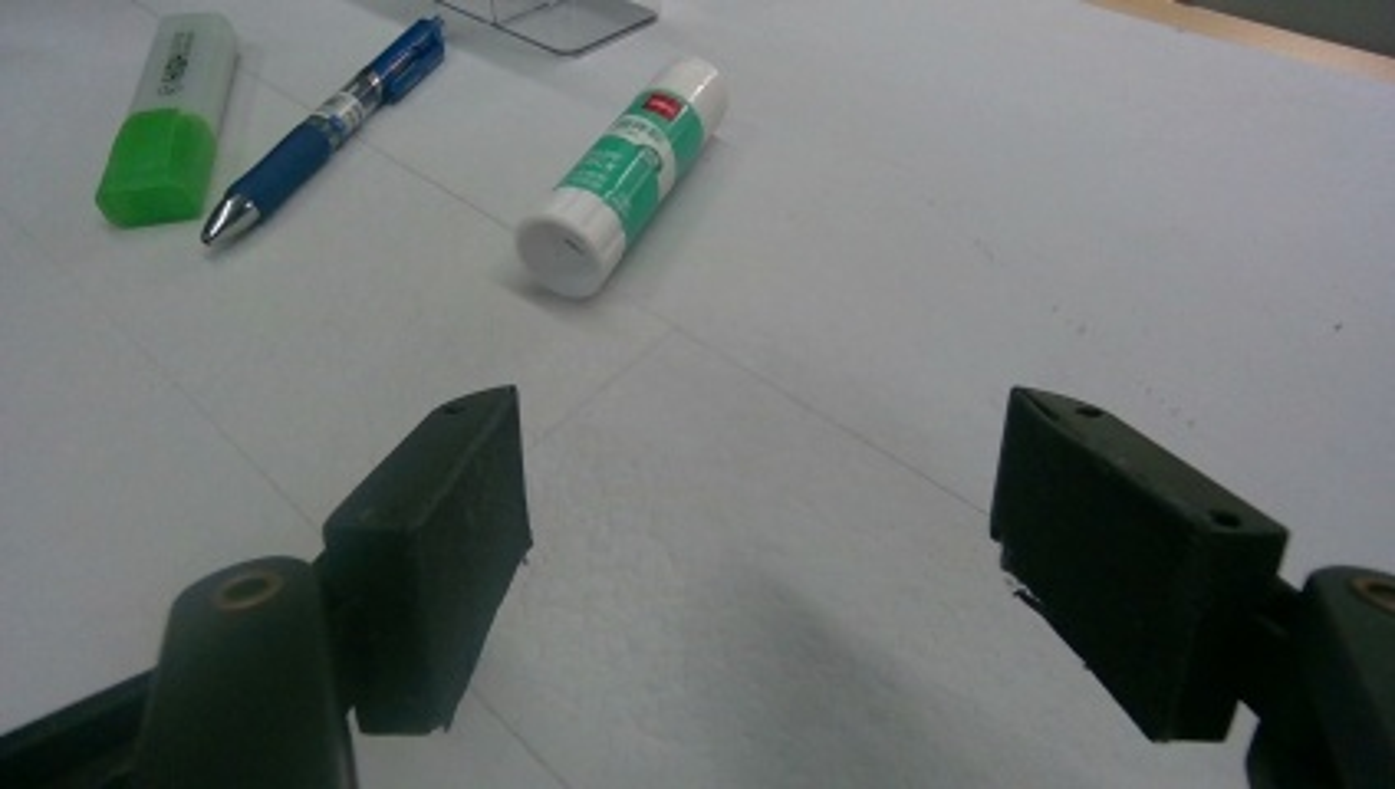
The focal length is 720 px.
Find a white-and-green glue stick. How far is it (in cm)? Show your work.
Position in the image: (620, 175)
Edges: (592, 144), (660, 206)
Span in the image = √((660 - 592)² + (206 - 144)²) = 92 px
Actual span ≈ 2.5 cm
Depth = focal length × actual span / span in the image = 720 × 2.5 / 92 = 19.6 cm
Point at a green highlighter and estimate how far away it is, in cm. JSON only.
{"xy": [166, 116], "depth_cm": 21.7}
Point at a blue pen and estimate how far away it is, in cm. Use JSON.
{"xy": [320, 126], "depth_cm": 22.6}
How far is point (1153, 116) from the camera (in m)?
0.269
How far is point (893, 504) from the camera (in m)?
0.153
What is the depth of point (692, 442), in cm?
16.2
